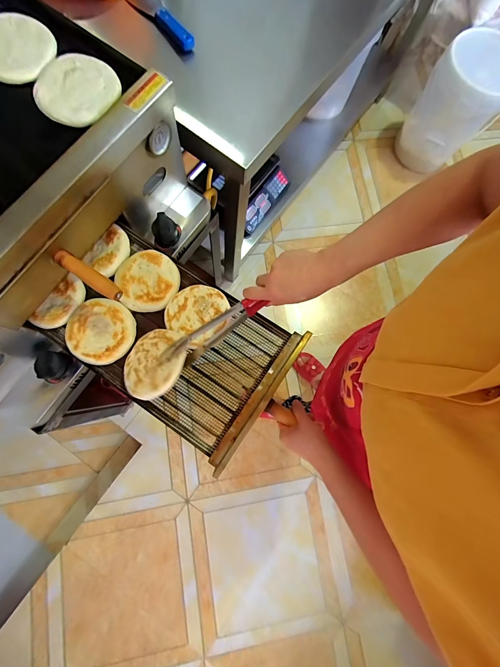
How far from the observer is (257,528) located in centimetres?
116.2

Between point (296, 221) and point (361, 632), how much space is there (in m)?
1.74

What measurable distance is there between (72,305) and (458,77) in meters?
1.62

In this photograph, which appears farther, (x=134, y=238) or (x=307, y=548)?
(x=307, y=548)

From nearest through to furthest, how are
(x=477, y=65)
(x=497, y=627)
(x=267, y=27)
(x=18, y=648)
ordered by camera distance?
(x=497, y=627), (x=267, y=27), (x=18, y=648), (x=477, y=65)

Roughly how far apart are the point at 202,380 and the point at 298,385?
82.6cm

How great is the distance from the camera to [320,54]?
2.826ft

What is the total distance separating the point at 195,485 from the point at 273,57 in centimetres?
153.8

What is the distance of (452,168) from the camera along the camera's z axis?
331 mm

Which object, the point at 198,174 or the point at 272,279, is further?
the point at 198,174

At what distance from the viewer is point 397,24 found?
1.32 m

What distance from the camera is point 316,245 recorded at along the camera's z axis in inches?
56.25

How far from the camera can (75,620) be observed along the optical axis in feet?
3.50

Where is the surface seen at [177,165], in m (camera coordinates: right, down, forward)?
(-0.158, -0.367, 0.622)

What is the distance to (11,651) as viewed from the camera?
3.368 ft

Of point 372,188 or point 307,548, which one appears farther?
point 372,188

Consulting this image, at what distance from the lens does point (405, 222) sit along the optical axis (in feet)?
1.17

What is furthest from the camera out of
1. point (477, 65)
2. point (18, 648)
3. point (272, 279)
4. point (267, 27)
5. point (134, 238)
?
point (477, 65)

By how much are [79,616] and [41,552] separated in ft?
1.03

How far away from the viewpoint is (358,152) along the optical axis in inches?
58.88

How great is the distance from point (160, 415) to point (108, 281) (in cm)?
25.7

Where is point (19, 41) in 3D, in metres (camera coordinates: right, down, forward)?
(-0.373, -0.472, 0.460)

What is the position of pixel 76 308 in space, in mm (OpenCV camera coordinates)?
(-339, -48, 555)
